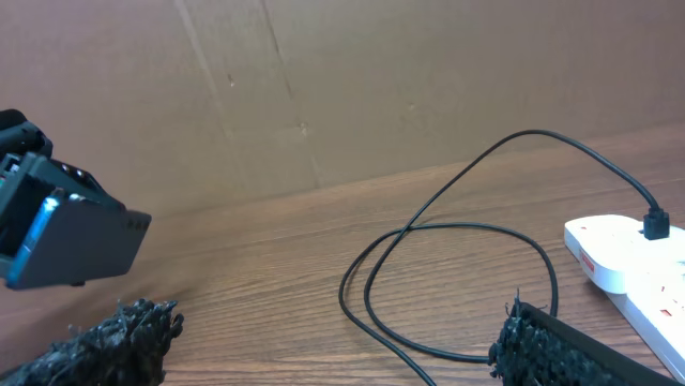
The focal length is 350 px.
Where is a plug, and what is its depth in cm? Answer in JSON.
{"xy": [657, 223], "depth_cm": 25.6}
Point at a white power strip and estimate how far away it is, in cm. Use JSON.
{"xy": [634, 266], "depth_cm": 25.6}
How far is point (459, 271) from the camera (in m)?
0.370
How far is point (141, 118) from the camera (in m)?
0.656
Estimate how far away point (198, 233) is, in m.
0.633
